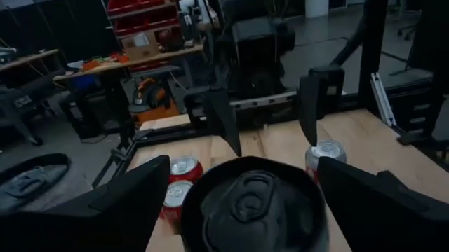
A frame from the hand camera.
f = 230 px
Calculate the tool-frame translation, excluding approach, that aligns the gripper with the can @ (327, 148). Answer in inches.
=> Shift 6.2 inches right and 4.1 inches down.
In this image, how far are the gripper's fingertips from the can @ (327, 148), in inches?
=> Estimated at 12.1 inches.
